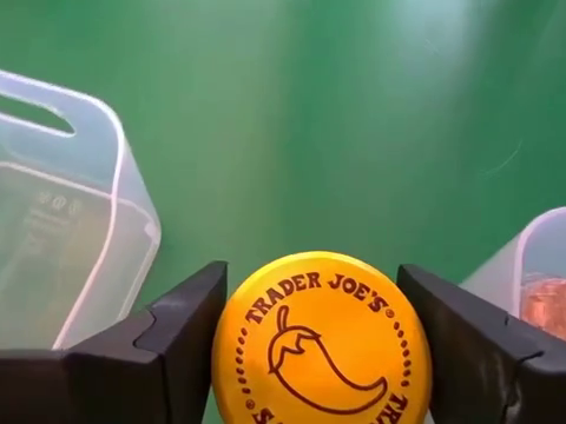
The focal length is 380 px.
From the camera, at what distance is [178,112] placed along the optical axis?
0.234m

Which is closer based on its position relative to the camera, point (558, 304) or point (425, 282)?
point (425, 282)

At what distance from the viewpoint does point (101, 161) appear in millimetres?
176

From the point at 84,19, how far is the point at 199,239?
187 millimetres

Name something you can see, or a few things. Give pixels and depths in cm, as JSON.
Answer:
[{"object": "green tabletop", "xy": [369, 118], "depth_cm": 23.5}, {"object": "yellow-lidded spice jar", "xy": [322, 339], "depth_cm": 7.6}]

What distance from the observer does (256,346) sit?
0.076 meters

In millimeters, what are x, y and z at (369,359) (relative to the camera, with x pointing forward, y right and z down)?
(75, 17, 29)

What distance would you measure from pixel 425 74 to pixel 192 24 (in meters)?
0.161

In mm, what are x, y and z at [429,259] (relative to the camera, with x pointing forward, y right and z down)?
(199, 76, 25)

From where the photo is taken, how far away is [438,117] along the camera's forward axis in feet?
0.776

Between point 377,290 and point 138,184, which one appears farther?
point 138,184

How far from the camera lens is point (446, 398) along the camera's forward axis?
0.257ft

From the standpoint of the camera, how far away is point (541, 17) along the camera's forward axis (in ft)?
0.893

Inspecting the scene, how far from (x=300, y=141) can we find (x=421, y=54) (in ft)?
0.355

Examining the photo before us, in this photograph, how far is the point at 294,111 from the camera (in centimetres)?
23.6

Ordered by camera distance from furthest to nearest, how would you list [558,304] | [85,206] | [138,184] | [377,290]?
[85,206] > [138,184] > [558,304] > [377,290]

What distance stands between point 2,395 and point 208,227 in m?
0.170

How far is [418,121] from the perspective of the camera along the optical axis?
234mm
